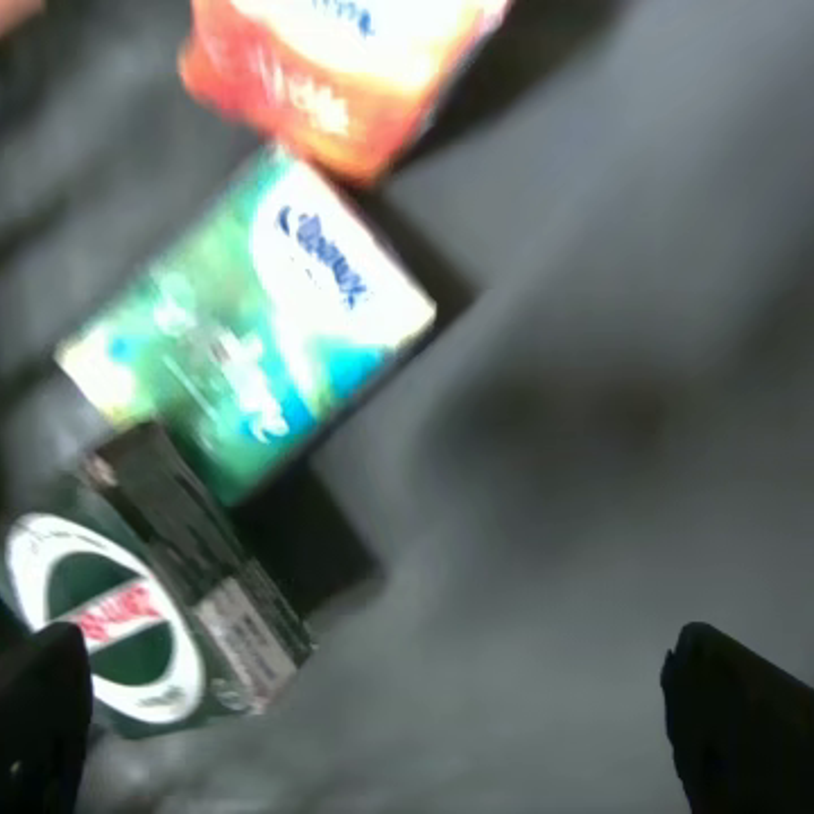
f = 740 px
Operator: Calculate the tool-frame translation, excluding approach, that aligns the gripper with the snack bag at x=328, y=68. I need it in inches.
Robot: Go 0.3 in left and 2.7 in up.
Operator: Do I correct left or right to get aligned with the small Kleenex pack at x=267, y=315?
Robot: Going by the photo, left.
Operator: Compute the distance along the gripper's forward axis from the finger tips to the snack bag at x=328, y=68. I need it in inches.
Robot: The snack bag at x=328, y=68 is 3.3 in ahead.
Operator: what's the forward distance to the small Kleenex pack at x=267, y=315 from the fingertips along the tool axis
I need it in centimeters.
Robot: Approx. 8.5 cm.
